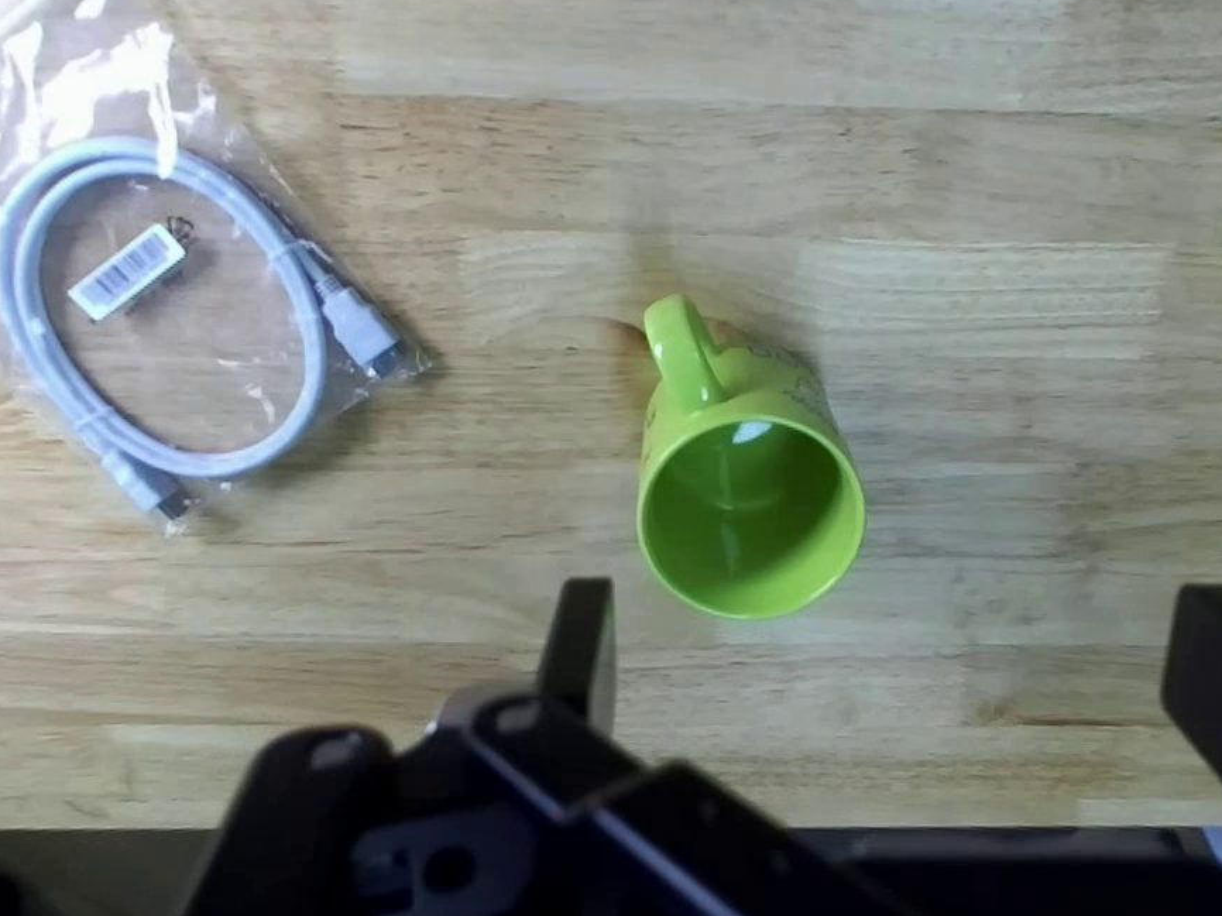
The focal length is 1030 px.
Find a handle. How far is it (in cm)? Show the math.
Pixel: (680, 340)
Edges: (667, 297), (703, 407)
Size in pixels = sqrt((703 - 667)^2 + (407 - 297)^2) = 116 px
Real size: about 4.5 cm
Distance = focal length * real size / size in pixels = 1030 * 4.5 / 116 = 40.0 cm
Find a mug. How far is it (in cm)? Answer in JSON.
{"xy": [749, 507], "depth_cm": 47.0}
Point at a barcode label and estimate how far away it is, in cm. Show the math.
Pixel: (141, 263)
Edges: (82, 310), (174, 238)
Size in pixels = sqrt((174 - 82)^2 + (310 - 238)^2) = 117 px
Real size: about 5.0 cm
Distance = focal length * real size / size in pixels = 1030 * 5.0 / 117 = 44.0 cm
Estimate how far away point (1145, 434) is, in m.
0.477
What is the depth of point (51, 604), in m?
0.500
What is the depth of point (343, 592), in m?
0.501
